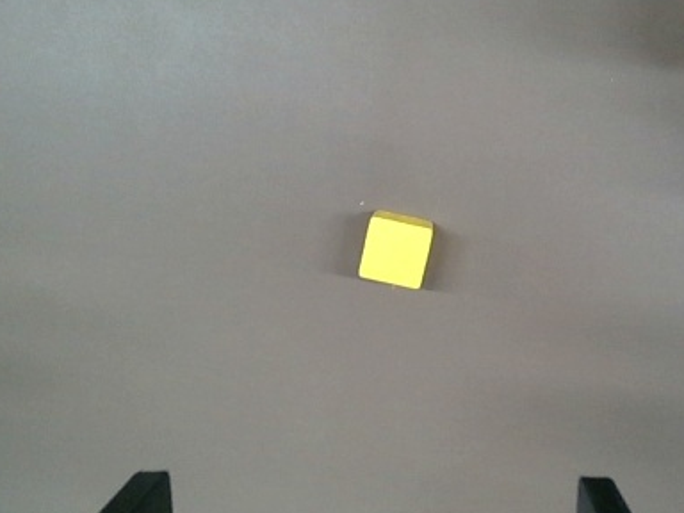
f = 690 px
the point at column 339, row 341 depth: 60.7 cm.
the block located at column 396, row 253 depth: 53.5 cm.
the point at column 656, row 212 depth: 54.9 cm.
